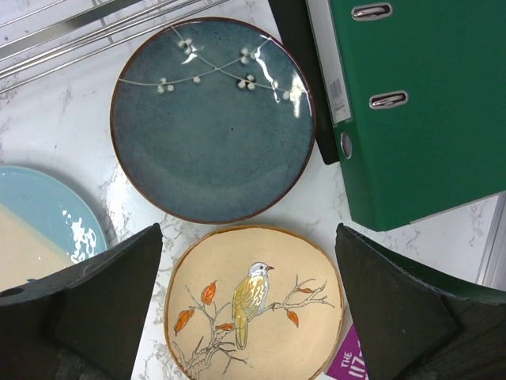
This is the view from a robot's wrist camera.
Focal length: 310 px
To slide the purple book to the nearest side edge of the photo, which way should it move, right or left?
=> right
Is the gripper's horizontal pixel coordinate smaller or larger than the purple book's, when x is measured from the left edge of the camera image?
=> smaller
